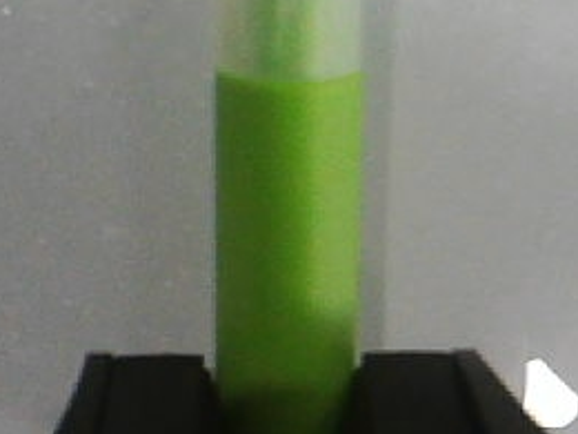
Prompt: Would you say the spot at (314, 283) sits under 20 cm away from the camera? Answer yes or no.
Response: yes

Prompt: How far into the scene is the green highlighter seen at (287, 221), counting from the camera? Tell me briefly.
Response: Approximately 10.5 cm.

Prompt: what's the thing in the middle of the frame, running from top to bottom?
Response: Green cylinder with a clear upper part

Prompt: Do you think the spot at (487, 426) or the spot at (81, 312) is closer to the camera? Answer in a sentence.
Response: That's the spot at (487, 426).

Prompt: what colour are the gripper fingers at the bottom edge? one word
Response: Black

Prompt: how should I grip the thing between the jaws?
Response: Close gently on its sides and keep it upright in case there's liquid inside.

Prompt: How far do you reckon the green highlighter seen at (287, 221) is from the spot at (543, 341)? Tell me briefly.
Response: roughly 4.0 cm

